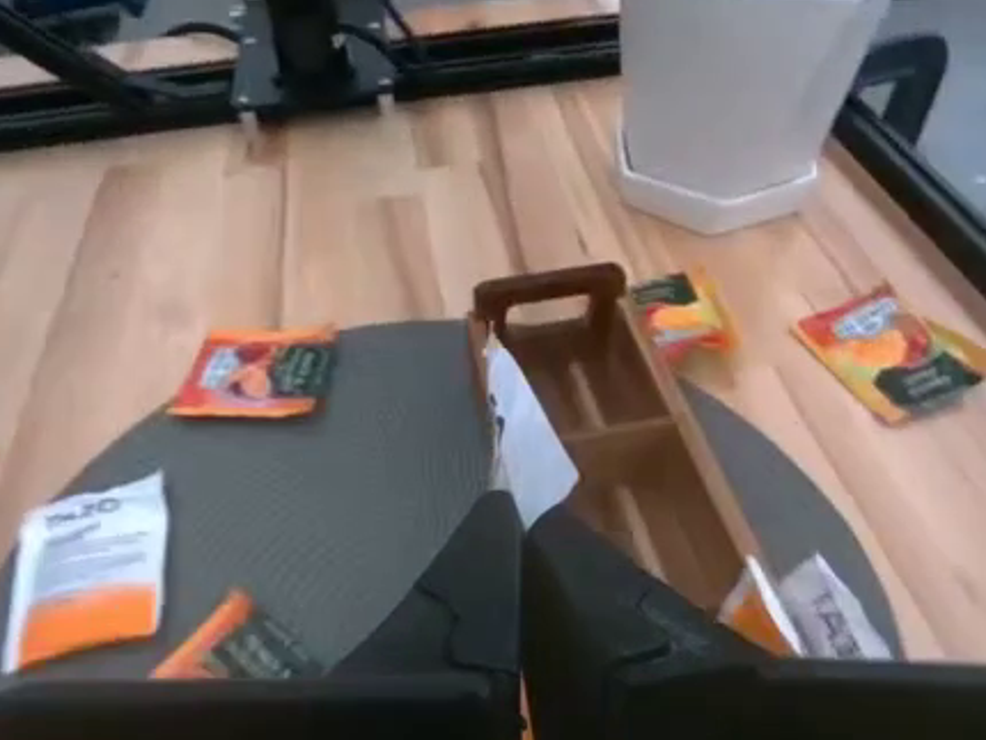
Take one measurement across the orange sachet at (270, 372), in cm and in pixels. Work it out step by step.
True size: about 7.5 cm
Edges: (191, 372), (331, 372)
Size in the image = 331 - 191 = 140 px
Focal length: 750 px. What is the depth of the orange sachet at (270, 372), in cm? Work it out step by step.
Depth = focal length * true size / size in the image = 750 * 7.5 / 140 = 40.2 cm
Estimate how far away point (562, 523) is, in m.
0.093
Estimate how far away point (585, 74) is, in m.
0.597
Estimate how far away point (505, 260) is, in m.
0.451
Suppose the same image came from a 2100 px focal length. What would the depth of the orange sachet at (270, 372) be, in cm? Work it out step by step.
Depth = focal length * true size / size in the image = 2100 * 7.5 / 140 = 112.5 cm
